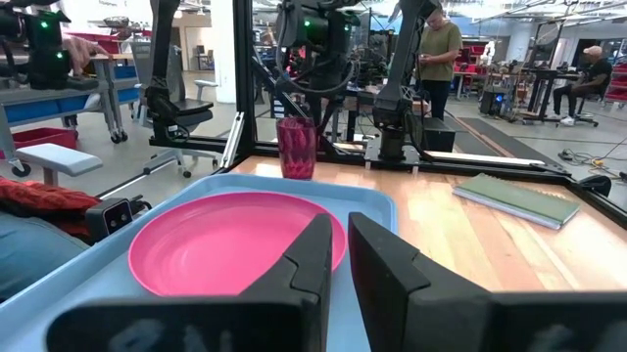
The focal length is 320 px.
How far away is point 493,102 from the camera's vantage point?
5.111 m

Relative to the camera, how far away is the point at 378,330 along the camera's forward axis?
3.12 inches

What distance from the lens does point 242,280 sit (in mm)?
355

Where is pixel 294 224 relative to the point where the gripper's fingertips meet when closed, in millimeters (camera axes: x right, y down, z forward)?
(-38, 51, 355)

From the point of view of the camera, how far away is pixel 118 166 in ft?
9.217

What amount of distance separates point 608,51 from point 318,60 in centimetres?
594.6

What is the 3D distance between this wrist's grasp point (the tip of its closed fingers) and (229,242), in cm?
34.5

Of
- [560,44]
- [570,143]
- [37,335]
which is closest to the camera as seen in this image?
[37,335]

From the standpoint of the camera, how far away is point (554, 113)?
486.7 cm

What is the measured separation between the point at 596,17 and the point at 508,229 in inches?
233.74

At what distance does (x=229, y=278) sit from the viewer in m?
0.358

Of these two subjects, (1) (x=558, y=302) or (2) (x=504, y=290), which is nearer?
(1) (x=558, y=302)

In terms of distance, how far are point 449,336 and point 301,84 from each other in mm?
543

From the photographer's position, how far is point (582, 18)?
4563 mm

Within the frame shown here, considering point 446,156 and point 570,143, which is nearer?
point 446,156

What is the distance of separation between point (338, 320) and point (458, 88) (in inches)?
237.71

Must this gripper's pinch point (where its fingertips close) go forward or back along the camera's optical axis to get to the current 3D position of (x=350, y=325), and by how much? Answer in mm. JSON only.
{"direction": "forward", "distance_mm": 202}

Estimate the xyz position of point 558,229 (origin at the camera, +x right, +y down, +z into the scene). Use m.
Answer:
(0.392, 0.085, 0.505)

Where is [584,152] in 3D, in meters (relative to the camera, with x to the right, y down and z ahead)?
(3.027, -0.273, 3.527)

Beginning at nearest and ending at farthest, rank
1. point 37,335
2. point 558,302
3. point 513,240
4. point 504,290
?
1. point 558,302
2. point 37,335
3. point 504,290
4. point 513,240

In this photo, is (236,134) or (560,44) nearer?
(236,134)

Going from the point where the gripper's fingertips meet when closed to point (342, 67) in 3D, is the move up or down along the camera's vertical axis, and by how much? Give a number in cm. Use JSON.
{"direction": "up", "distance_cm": 20.0}

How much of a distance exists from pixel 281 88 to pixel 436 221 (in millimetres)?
351

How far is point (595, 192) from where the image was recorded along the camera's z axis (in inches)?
24.95

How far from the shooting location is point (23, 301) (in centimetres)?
28.9

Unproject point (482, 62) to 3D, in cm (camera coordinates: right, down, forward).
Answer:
(268.1, -181.4, 502.0)

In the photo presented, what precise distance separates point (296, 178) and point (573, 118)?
18.845ft
